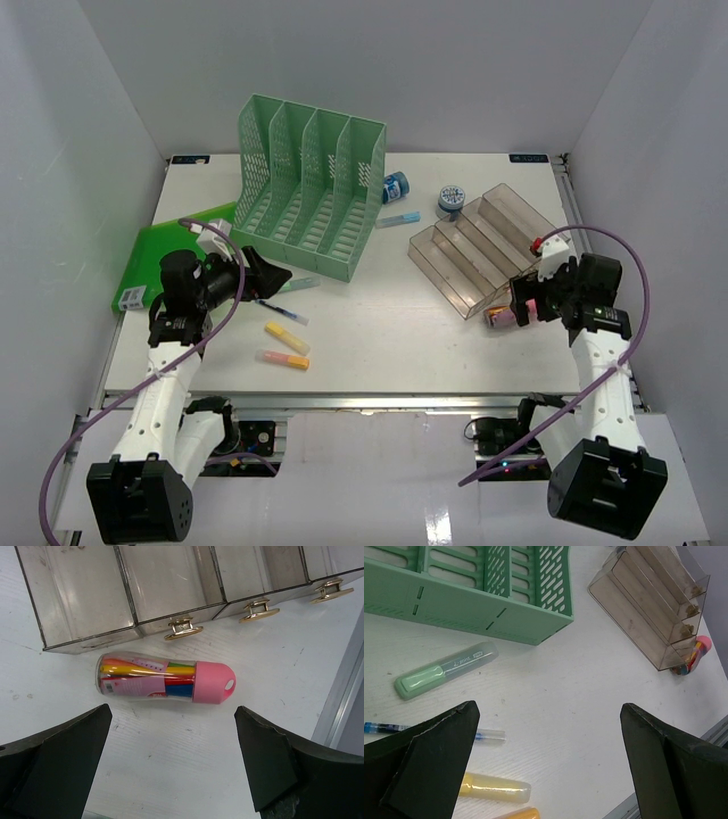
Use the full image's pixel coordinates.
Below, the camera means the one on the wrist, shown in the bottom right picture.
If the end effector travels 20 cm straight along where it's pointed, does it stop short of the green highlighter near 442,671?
Nope.

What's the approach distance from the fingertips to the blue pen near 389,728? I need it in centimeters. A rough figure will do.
4

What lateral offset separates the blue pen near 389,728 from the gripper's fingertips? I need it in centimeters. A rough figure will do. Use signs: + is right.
-16

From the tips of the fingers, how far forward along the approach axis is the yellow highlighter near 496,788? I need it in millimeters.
6

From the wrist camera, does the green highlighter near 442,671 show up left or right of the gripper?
left

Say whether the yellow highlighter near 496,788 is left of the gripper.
Yep.

